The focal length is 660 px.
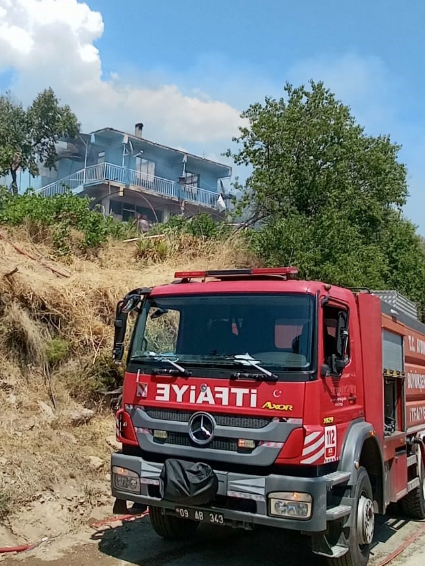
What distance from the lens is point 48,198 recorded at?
48.8ft

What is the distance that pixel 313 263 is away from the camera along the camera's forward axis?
59.3ft

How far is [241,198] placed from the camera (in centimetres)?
2372

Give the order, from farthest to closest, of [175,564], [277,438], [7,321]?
1. [7,321]
2. [175,564]
3. [277,438]

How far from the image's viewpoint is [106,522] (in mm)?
7917

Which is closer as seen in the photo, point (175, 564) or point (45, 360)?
point (175, 564)

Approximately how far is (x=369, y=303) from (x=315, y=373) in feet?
5.45

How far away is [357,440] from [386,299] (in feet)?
8.61

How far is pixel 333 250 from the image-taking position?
18580mm

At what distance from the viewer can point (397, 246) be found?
26.0m

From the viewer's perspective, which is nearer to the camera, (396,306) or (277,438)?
(277,438)

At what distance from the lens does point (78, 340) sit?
10.9 m

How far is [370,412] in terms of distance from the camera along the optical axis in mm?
6829

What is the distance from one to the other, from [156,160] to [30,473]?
29654mm

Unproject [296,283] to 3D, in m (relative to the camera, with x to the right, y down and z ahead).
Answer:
(0.78, 0.00, 6.15)

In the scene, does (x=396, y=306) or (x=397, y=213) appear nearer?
(x=396, y=306)

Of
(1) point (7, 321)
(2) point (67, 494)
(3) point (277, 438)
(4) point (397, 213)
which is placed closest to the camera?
(3) point (277, 438)

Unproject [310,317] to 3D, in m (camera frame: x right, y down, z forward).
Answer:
(0.87, 0.30, 5.96)

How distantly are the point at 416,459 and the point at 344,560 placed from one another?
3312 mm

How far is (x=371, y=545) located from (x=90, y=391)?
5021mm

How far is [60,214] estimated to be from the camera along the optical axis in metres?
14.4

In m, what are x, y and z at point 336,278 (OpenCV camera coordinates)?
(3.25, -0.13, 17.48)

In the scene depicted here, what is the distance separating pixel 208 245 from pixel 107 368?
6782mm
